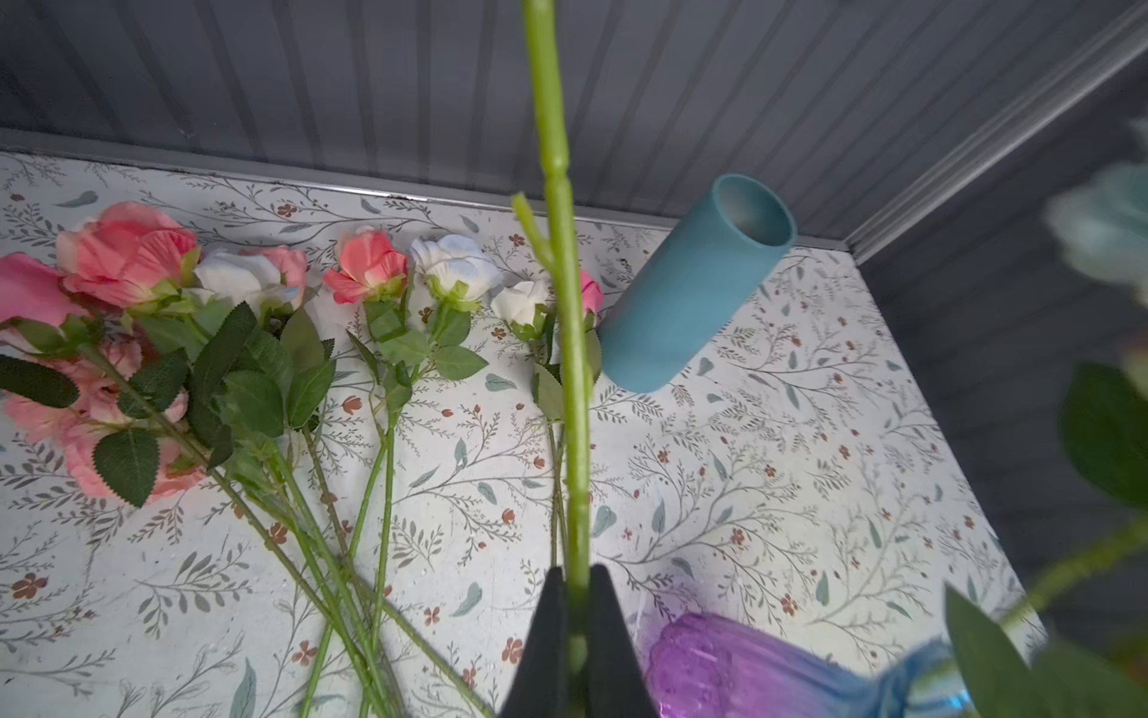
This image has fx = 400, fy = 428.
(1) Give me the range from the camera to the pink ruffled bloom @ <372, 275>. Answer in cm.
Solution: 36.7
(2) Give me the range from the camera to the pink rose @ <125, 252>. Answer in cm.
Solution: 25.3
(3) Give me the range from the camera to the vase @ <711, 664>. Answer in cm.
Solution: 29.0
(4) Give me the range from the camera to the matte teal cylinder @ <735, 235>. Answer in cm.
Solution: 27.5
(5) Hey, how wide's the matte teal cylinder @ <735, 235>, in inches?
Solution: 3.2
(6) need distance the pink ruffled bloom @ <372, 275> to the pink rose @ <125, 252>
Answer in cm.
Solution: 15.1
